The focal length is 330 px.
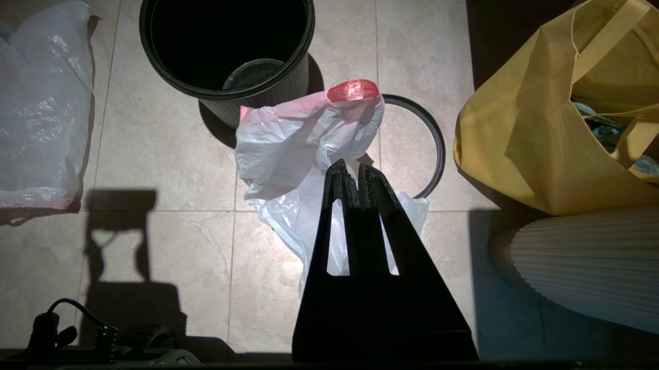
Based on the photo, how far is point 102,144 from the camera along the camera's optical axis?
2.349 ft

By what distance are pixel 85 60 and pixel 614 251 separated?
0.976 m

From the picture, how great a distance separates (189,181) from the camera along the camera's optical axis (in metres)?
0.701

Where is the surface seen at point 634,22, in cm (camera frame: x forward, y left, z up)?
(38.7, -35.8, 19.2)

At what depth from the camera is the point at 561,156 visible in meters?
0.461

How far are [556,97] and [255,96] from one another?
406mm

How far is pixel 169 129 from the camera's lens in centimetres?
72.6

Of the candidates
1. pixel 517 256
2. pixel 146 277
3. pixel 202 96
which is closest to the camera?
pixel 202 96

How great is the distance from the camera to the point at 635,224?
35.0cm

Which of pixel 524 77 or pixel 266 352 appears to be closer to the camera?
pixel 524 77

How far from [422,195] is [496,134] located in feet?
0.590

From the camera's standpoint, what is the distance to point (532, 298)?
648 millimetres

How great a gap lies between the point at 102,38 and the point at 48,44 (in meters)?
0.106

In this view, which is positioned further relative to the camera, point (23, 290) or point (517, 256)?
point (23, 290)

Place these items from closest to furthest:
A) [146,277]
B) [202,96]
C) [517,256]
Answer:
[202,96], [517,256], [146,277]

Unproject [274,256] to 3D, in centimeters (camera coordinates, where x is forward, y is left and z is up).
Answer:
(67.1, 11.1, -14.1)

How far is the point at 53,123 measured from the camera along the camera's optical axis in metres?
0.662

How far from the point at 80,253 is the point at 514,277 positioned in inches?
33.28

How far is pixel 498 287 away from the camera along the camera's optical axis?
2.130 feet

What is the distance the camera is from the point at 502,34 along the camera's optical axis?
73.3 centimetres

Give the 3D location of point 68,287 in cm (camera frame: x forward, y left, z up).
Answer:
(66.2, 52.4, -20.3)

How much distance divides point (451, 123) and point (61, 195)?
79.6 centimetres

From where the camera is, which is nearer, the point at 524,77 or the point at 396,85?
the point at 524,77
